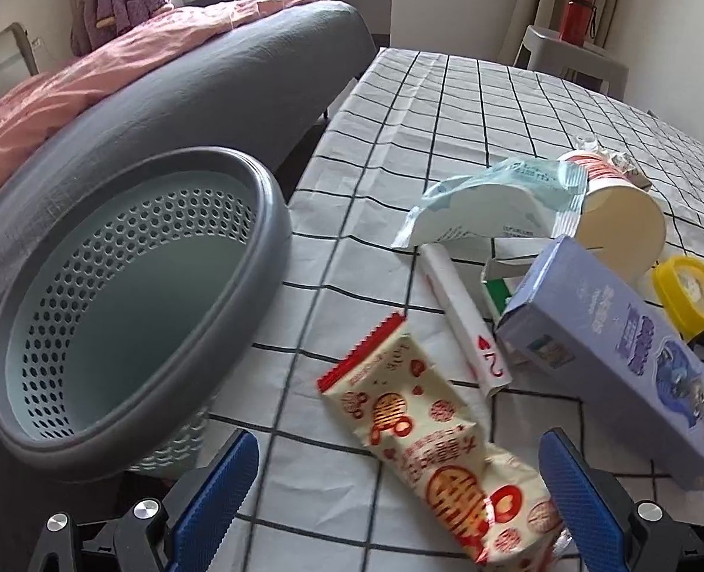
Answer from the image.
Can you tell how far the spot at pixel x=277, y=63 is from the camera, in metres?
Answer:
0.602 metres
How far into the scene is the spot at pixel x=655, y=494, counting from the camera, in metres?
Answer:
0.106 metres
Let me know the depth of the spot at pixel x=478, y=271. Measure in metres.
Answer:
0.198 metres
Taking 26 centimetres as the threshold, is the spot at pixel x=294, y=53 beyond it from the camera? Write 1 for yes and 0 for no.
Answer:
1
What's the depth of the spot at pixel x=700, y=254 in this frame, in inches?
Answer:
8.3 inches
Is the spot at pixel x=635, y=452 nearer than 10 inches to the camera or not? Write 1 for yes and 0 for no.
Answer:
1
